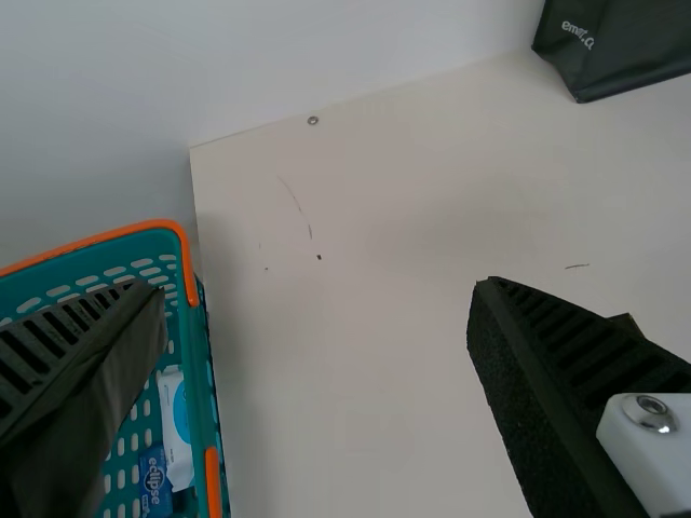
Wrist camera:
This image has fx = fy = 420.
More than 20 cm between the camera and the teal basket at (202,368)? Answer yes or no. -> yes
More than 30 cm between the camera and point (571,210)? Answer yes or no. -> yes
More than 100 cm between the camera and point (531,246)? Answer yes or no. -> no
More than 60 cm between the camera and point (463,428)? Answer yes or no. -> no
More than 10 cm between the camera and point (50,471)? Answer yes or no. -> no
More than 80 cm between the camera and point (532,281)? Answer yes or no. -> no
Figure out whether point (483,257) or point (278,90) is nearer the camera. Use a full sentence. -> Between point (483,257) and point (278,90), the nearer to the camera turns out to be point (483,257).
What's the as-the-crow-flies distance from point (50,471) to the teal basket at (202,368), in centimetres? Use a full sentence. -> Point (50,471) and the teal basket at (202,368) sit about 31.6 cm from each other.
